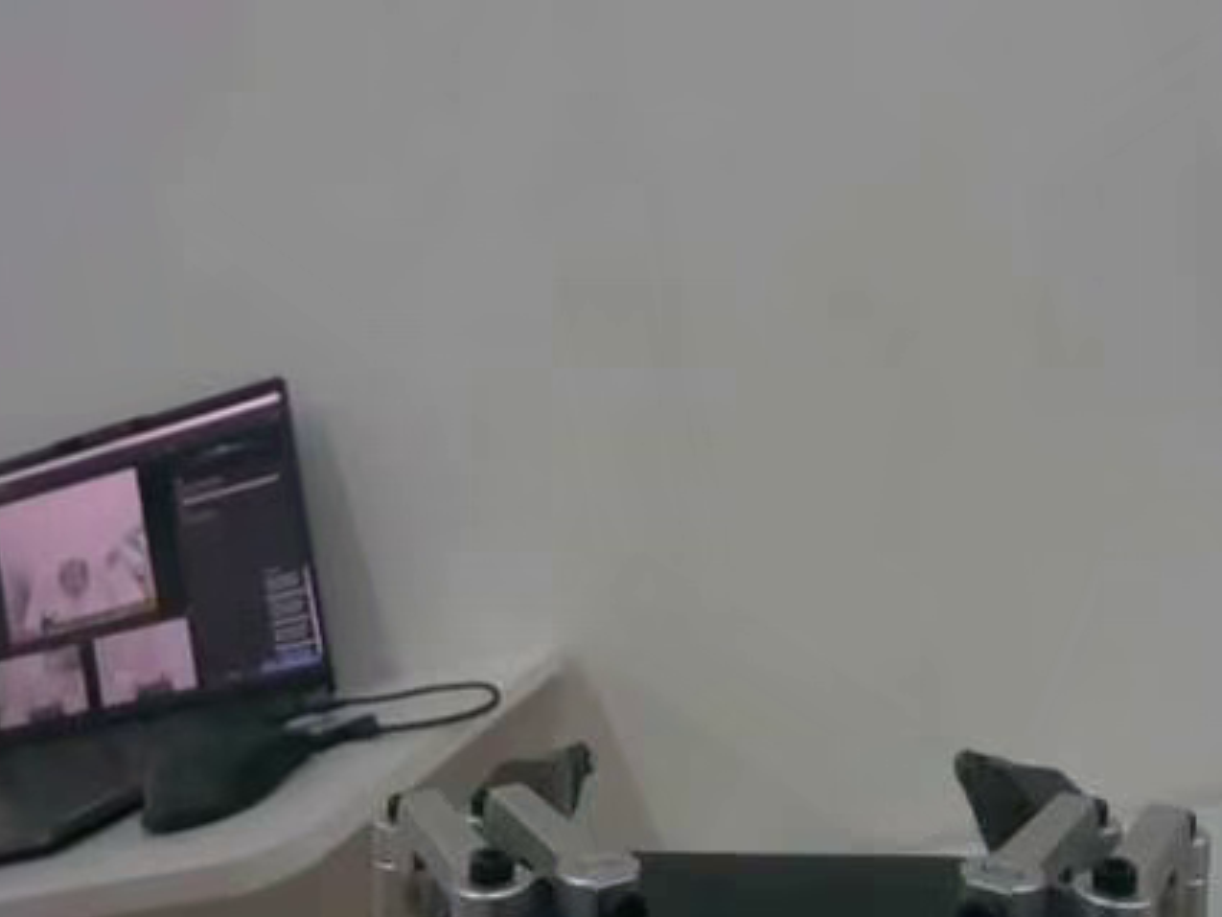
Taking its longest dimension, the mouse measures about 98 millimeters.
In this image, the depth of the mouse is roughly 484 millimeters.
